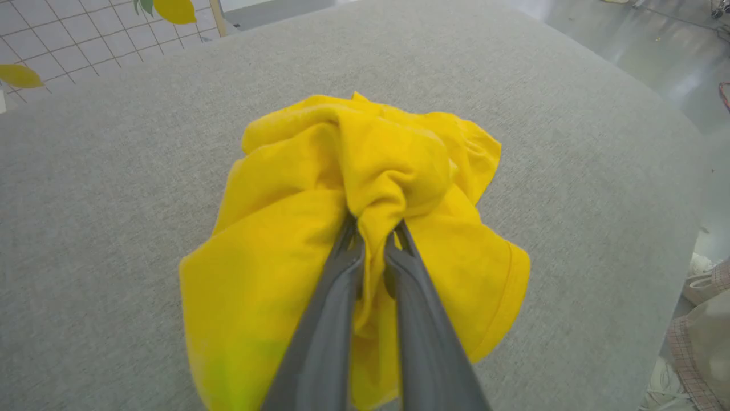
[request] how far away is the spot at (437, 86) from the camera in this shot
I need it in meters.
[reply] 0.268
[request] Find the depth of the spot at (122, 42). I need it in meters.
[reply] 0.587
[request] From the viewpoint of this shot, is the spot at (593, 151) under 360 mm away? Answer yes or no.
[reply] Yes.
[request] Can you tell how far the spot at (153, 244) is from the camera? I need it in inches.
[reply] 5.8
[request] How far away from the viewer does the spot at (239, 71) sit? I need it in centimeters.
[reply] 24.3
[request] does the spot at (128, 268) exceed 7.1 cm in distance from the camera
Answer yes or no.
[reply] Yes.
